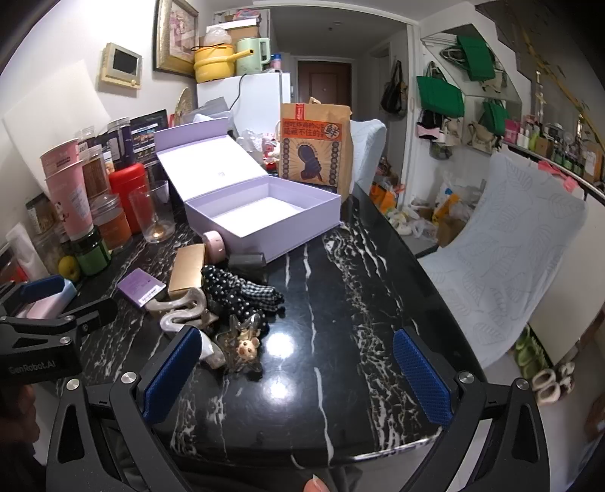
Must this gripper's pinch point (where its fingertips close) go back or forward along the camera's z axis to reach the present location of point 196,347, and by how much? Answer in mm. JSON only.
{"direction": "back", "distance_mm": 28}

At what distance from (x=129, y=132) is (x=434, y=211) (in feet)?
7.45

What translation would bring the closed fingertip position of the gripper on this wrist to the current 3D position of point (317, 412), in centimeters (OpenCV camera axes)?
(1.5, 9.6, 3.9)

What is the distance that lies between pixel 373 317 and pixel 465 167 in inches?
94.48

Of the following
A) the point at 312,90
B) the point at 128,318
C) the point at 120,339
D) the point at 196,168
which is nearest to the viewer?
the point at 120,339

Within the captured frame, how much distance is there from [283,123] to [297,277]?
35.0 cm

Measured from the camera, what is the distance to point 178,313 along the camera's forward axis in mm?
216

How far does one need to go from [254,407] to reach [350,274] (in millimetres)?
216

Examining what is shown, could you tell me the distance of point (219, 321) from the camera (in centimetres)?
25.5

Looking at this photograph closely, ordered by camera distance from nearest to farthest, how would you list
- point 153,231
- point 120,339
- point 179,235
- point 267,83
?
point 120,339 < point 153,231 < point 179,235 < point 267,83

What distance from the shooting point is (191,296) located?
0.751ft

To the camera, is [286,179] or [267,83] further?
[267,83]

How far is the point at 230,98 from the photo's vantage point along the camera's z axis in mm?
966

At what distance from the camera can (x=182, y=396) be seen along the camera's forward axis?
174mm

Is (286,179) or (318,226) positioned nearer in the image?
(318,226)

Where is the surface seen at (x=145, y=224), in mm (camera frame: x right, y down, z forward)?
(-295, -64, 376)

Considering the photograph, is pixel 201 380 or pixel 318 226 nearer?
pixel 201 380

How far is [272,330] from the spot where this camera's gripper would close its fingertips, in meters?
0.13

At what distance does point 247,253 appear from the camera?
0.944 ft

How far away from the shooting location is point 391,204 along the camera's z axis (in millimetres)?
2010

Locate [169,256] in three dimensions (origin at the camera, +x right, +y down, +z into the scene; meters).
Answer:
(-0.225, -0.003, 0.366)

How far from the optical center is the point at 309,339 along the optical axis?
23.6 centimetres

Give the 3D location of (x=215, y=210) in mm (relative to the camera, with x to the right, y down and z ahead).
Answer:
(-179, -104, 479)

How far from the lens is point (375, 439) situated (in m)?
0.14

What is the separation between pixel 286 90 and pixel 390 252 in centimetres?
108.4

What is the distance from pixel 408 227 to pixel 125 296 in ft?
6.68

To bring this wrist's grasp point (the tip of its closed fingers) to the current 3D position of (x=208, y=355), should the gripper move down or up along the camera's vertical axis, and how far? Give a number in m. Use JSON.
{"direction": "down", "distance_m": 0.049}
